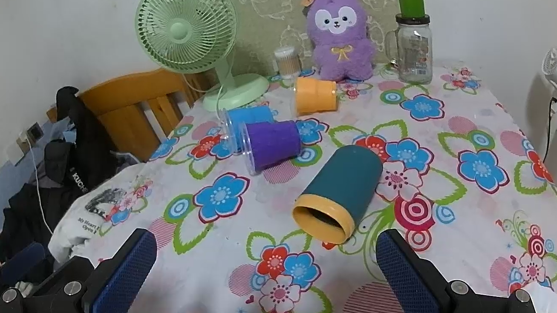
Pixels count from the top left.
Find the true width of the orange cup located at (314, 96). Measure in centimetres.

Measured across, the orange cup located at (314, 96) comes to 7.2 cm.

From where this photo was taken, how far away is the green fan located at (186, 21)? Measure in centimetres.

The green fan located at (186, 21) is at a depth of 43.2 cm.

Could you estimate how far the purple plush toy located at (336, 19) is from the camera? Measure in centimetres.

Along the camera's viewing axis, the purple plush toy located at (336, 19) is 49.1 cm out.

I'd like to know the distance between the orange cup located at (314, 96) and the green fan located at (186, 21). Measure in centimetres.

Between the orange cup located at (314, 96) and the green fan located at (186, 21), the distance is 27.8 cm.

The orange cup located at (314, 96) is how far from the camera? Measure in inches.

In this image, the depth of the orange cup located at (314, 96) is roughly 17.3 in.

